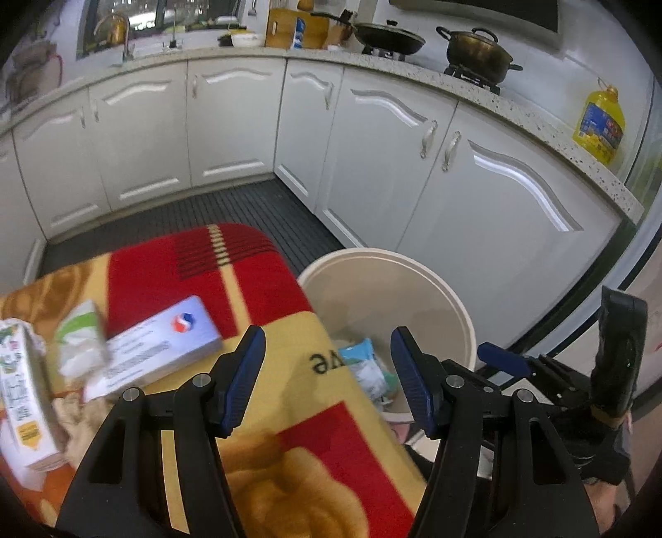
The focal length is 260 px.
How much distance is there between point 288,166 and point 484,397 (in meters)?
1.290

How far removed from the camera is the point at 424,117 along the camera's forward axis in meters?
0.526

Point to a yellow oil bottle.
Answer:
(600, 124)

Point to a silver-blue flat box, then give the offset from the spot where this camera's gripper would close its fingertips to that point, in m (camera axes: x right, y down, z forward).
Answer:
[161,347], offset (-0.119, 0.020, 0.018)

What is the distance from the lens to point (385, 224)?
0.783 m

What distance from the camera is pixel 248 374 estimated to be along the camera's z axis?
0.300 ft

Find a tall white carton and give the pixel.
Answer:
(25, 392)

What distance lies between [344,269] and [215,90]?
1053mm

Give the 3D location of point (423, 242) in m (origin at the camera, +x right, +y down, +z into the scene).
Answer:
(0.269, -0.079, 0.682)

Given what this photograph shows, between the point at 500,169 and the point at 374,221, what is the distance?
18.09 inches

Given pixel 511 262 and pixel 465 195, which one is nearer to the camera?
pixel 511 262

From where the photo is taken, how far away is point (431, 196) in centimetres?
60.4

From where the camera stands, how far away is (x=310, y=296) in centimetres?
37.1

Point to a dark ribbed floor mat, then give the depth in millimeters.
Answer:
(248, 210), 1160 millimeters

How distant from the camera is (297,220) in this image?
115.4 cm

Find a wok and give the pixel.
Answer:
(389, 37)

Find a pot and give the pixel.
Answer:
(476, 51)

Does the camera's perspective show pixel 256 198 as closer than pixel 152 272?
No

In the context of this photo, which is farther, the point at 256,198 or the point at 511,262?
the point at 256,198

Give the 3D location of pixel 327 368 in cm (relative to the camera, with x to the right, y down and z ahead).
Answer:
(0.0, 7.6, 18.8)

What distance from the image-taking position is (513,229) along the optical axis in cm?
44.2

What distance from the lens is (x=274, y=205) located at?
1214 millimetres

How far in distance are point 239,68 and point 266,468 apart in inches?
50.77
